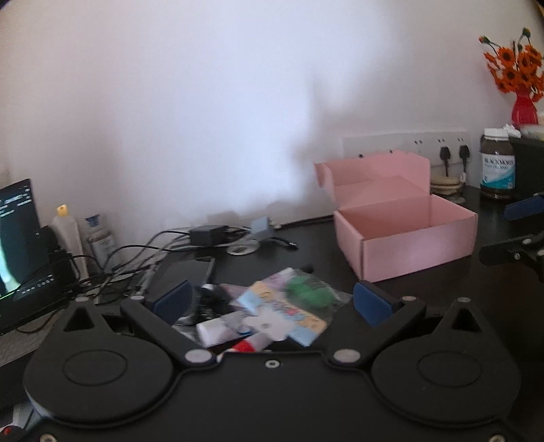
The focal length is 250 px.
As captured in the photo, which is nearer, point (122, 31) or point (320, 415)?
point (320, 415)

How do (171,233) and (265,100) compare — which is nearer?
(265,100)

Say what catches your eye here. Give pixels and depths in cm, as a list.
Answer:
- dark desk (442,299): 21.3 cm

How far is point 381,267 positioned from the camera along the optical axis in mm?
268

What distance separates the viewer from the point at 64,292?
351mm

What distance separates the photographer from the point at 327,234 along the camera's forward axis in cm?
43.9

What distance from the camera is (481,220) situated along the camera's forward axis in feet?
1.166

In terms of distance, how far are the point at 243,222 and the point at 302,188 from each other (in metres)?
0.146

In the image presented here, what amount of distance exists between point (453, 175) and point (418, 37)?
39.6 cm

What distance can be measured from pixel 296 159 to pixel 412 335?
0.479 meters

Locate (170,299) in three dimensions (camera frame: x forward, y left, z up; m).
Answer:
(0.108, 0.049, -0.036)

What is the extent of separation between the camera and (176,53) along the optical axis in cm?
42.8

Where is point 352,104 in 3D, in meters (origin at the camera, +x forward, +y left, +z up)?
(0.502, -0.175, 0.258)

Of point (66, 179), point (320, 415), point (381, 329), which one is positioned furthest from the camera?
point (66, 179)

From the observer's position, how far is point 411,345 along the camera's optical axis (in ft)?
0.188

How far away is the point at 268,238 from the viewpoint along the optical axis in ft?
1.467

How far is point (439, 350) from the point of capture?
52mm

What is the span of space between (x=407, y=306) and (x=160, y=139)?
529 millimetres
